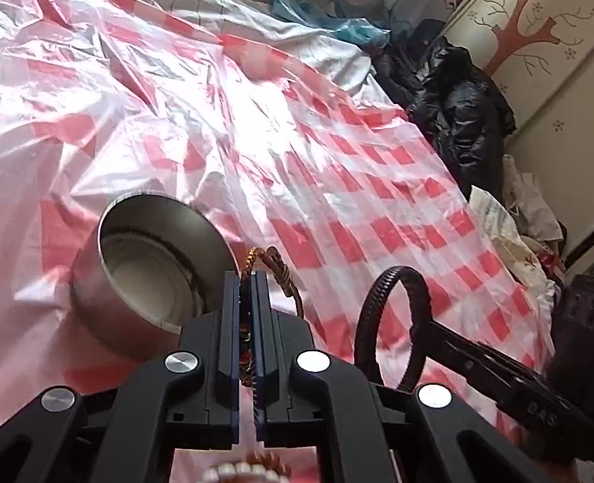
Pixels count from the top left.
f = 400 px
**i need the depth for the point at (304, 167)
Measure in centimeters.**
51.0 cm

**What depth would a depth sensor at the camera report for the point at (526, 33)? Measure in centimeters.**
142.6 cm

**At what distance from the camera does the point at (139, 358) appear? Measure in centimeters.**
21.5 cm

